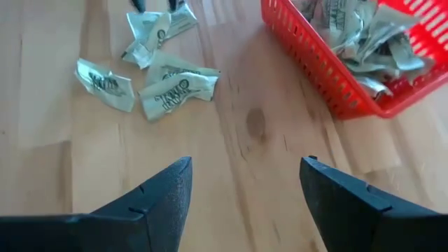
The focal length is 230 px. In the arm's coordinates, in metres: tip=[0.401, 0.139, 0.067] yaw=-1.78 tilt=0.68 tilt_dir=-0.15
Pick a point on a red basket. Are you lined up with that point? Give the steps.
Red basket: at (315, 64)
Going straight down, the gripper lands at: (244, 180)
Offset right in the picture ≈ 0.055 m
Offset up in the picture ≈ 0.085 m
Picture right, in the arm's axes = (cos(yaw), sin(yaw)) = (cos(-1.78), sin(-1.78)) = (-0.208, -0.978)
Picture up, in the arm's axes = (-sin(yaw), cos(yaw)) = (0.978, -0.208)
Move = offset right × picture right + offset up × picture up = 0.055 × (-0.208, -0.978) + 0.085 × (0.978, -0.208) = (0.072, -0.071) m
Goal = tip + move = (0.401, 0.139) + (0.072, -0.071) = (0.473, 0.068) m
Length of the move = √(0.072² + (-0.071)²) = 0.101 m
Lined up (within 0.02 m)? 0.101 ≥ 0.02, so no
